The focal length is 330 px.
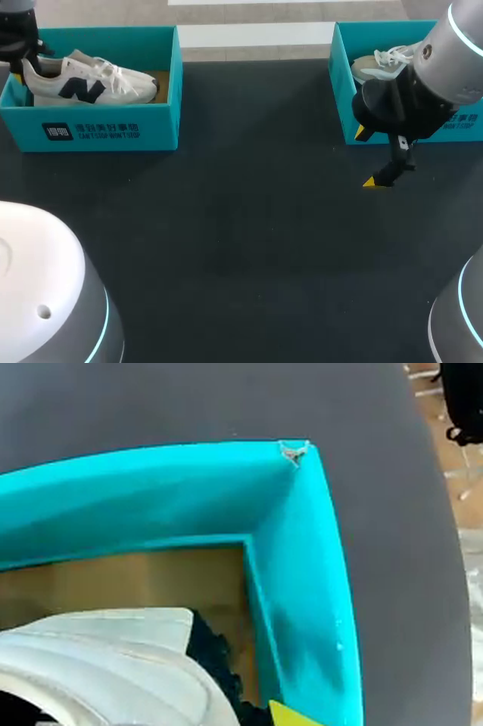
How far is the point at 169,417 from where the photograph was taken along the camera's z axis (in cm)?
26.0

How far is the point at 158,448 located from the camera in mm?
107

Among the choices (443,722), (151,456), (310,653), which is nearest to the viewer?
(151,456)

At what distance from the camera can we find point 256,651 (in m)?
0.232

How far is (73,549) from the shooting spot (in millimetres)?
201

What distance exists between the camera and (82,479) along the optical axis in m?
0.102

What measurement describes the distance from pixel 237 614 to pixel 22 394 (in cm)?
29.3

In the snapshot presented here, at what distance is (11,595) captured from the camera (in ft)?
0.675

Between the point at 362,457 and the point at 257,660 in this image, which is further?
the point at 362,457

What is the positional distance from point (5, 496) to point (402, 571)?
29.4cm

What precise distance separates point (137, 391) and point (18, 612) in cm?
21.1

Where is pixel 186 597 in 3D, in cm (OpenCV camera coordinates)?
(-3.9, 3.8, 22.9)

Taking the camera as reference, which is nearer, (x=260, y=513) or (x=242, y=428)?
(x=260, y=513)

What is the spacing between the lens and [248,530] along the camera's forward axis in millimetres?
212

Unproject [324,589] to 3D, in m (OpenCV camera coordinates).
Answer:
(0.029, 0.016, 0.111)

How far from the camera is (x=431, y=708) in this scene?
25.3 centimetres

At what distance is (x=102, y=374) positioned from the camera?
0.847 feet

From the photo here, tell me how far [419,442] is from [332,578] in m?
0.286

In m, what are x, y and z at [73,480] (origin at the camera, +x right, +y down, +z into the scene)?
(-0.059, -0.024, 0.102)

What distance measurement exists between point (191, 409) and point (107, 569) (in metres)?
0.152

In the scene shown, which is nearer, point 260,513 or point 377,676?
point 260,513

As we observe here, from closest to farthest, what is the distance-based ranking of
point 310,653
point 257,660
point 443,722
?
point 310,653 < point 257,660 < point 443,722

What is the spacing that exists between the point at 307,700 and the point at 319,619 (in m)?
0.049
